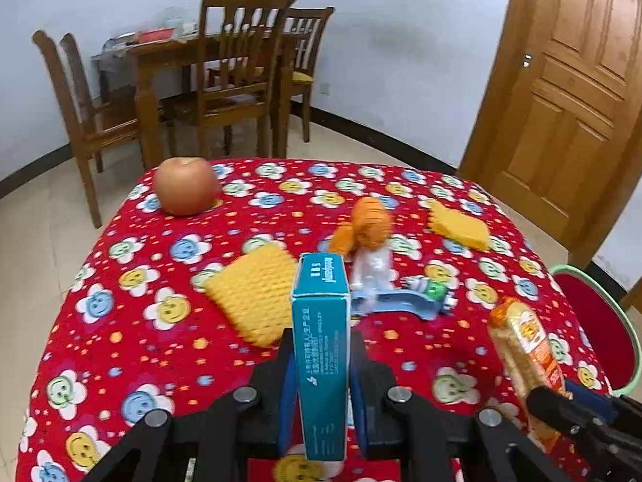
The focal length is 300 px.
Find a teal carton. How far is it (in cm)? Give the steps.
Position in the image: (320, 296)
Edges: (295, 357), (349, 357)
Size in the image = 349 - 295 = 54 px
Real size ≈ 1.7 cm
Depth = focal length × real size / size in the image = 300 × 1.7 / 54 = 9.4 cm
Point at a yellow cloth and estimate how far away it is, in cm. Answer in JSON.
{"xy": [457, 226], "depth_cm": 32.5}
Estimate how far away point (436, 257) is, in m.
0.301
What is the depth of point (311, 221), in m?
0.319
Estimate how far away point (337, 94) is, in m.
1.887
